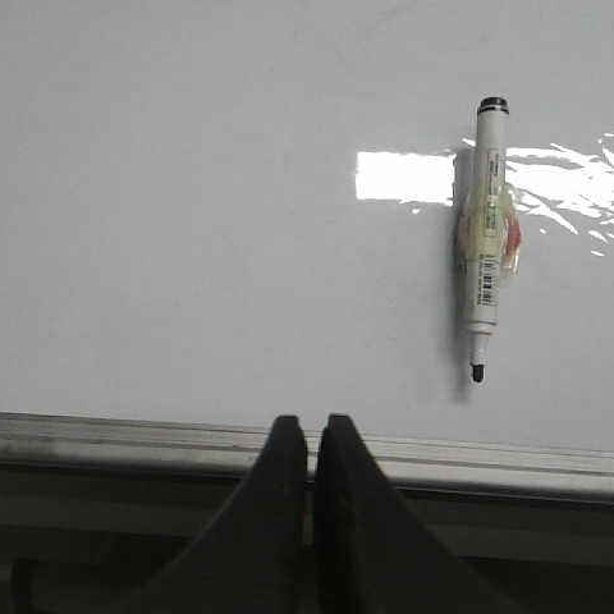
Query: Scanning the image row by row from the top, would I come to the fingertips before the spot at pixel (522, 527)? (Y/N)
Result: Y
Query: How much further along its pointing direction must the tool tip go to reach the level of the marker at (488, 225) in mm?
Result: Roughly 185 mm
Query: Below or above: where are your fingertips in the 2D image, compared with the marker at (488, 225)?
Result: Below
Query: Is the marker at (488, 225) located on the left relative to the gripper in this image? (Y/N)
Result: N
